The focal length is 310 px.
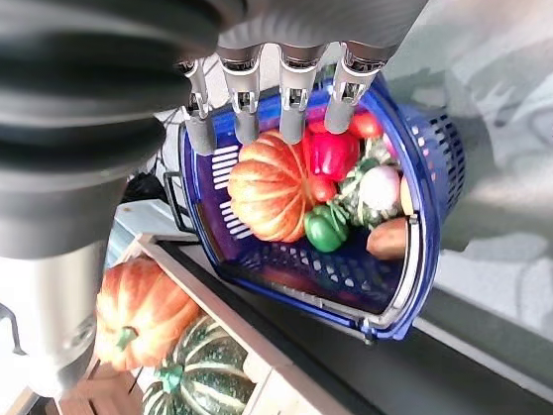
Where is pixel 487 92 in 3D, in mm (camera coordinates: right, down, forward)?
(386, -210, 590)

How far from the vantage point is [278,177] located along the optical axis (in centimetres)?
59.4

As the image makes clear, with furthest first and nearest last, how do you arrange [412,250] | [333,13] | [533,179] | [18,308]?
1. [533,179]
2. [412,250]
3. [333,13]
4. [18,308]

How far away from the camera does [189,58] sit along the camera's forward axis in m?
0.067

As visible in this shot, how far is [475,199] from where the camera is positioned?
65.0 centimetres

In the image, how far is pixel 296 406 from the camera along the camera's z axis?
1.268 feet

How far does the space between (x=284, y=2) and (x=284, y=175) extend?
0.524 m

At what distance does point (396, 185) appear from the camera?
46.9 cm

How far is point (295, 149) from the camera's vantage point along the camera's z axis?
0.600m

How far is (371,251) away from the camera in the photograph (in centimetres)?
52.1

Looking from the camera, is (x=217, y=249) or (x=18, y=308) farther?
(x=217, y=249)

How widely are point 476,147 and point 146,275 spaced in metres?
0.695

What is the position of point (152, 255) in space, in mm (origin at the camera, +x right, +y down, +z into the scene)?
(-254, 97, 632)

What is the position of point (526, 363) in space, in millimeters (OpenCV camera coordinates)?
(517, 322, 651)

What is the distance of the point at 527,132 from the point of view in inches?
22.25

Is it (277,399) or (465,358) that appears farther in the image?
(465,358)

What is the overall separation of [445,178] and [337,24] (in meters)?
0.487

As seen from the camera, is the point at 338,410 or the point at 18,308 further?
the point at 338,410

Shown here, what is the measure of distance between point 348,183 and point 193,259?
352 millimetres

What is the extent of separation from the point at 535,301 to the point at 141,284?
2.535 ft

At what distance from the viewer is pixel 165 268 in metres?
0.598

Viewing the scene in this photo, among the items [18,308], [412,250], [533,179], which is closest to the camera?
[18,308]

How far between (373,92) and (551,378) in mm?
691
